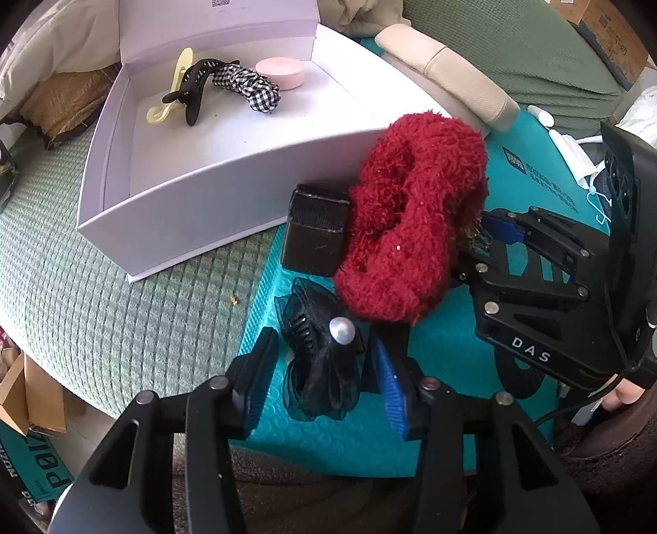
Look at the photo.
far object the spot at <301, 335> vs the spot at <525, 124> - the spot at <525, 124>
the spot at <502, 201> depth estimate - 8.3 inches
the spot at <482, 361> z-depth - 5.7 inches
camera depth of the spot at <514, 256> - 7.4 inches
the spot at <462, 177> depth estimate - 3.3 inches
